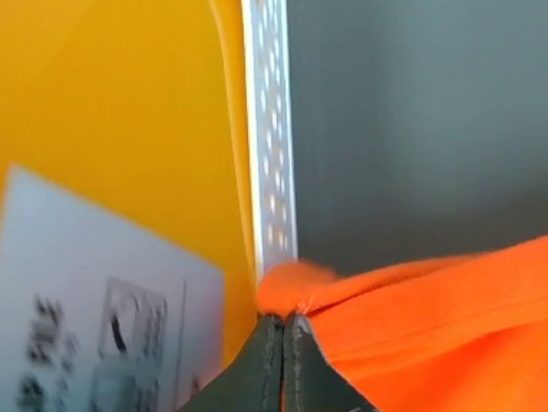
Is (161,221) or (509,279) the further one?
(509,279)

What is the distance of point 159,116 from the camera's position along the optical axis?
13.9cm

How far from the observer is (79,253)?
108 millimetres

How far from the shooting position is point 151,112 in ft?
0.448

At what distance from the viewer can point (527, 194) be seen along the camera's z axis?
0.252 metres

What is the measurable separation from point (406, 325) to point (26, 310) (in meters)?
0.105

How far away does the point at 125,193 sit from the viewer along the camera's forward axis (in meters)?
0.124

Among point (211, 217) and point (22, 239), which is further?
point (211, 217)

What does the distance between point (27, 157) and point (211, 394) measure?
54 mm

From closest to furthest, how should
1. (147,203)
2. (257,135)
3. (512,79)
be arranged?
(147,203)
(257,135)
(512,79)

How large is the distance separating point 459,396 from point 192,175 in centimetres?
11.1

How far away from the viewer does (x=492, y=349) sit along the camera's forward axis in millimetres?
178

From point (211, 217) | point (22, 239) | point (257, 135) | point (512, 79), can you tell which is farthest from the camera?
point (512, 79)

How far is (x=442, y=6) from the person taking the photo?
0.875ft

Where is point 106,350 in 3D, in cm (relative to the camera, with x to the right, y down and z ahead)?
(-3.3, 2.9, 11.0)

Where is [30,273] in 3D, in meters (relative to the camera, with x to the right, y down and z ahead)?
(-0.043, 0.012, 0.098)

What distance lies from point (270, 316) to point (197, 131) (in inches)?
2.11

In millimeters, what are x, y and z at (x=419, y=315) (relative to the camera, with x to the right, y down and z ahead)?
(42, 32, 160)

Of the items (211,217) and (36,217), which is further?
(211,217)

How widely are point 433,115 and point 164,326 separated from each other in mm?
181

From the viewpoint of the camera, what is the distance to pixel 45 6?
112 millimetres

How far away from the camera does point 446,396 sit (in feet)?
0.576

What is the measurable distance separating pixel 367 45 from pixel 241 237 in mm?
143
